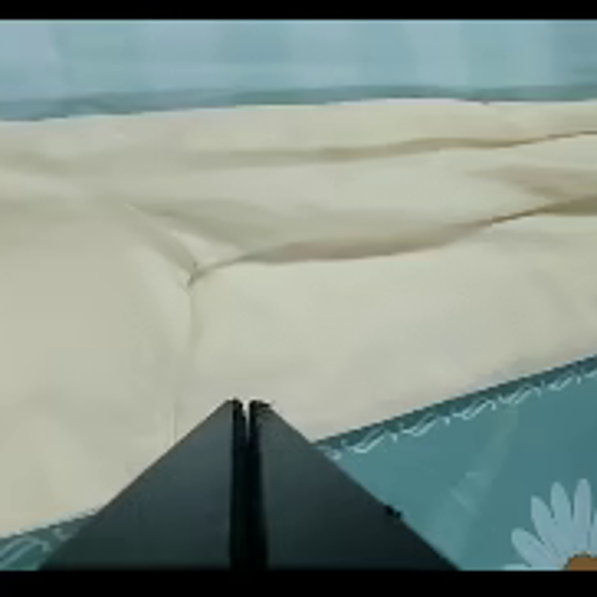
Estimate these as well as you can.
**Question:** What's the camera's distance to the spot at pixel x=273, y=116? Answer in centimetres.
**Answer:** 37.2 cm.

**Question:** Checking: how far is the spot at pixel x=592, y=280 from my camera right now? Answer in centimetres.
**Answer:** 47.6 cm.

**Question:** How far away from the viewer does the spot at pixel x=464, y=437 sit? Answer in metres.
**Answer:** 0.409 m.

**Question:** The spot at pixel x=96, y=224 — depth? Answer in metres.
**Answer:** 0.320 m.

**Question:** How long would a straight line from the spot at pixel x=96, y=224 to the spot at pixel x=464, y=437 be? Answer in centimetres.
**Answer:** 21.6 cm.

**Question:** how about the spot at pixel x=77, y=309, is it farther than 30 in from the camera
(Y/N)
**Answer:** N.

